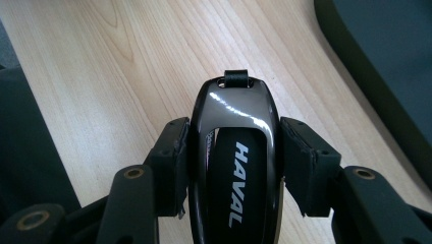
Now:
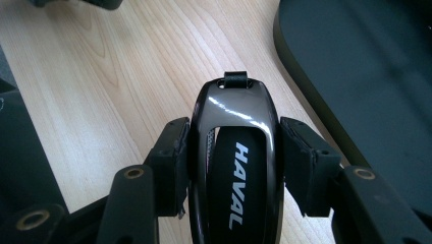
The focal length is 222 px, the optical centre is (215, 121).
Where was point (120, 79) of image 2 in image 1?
[135, 53]
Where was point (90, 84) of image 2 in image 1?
[100, 59]
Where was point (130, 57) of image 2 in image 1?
[147, 27]
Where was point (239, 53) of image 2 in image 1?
[274, 23]
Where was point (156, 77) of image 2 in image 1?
[177, 51]
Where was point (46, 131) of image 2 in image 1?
[52, 111]
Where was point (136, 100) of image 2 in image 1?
[153, 76]
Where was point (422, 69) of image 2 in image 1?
out of view
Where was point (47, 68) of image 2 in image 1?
[51, 40]
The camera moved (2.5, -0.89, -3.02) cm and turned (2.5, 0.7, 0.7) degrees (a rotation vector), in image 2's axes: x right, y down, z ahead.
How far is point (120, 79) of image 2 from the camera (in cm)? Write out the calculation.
Match in image 1: (135, 53)
Lens distortion: small
Corrected for the turn = (135, 53) rotated by (-2.5, -0.7, -0.7) degrees = (132, 64)
Parallax in y = 64 - 79 = -15 px
Pixels from centre = 64 - 121 = -57 px
Depth = (focal length × move down - pixels from centre × move ahead) / parallax = (222 × (-0.89) - (-57) × (-3.02)) / (-15) = (-197.58 - 172.14) / (-15) = -369.72 / (-15) = 24.6 cm
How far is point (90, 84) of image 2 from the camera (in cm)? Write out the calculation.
Match in image 1: (100, 59)
Lens distortion: small
Corrected for the turn = (100, 59) rotated by (-2.5, -0.7, -0.7) degrees = (97, 70)
Parallax in y = 70 - 84 = -14 px
Pixels from centre = 70 - 121 = -51 px
Depth = (focal length × move down - pixels from centre × move ahead) / parallax = (222 × (-0.89) - (-51) × (-3.02)) / (-14) = (-197.58 - 154.02) / (-14) = -351.6 / (-14) = 25.1 cm
